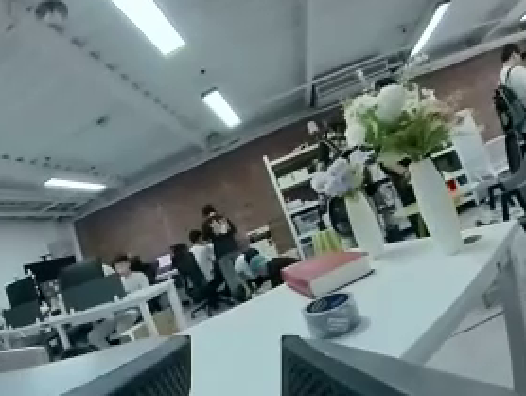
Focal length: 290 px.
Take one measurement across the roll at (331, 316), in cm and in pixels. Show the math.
Real size ≈ 8.5 cm
Edges: (306, 325), (357, 308)
Size in the image = √((357 − 306)² + (325 − 308)²) = 54 px
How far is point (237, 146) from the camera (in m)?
4.634
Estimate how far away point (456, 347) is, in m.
1.169
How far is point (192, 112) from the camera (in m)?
4.092
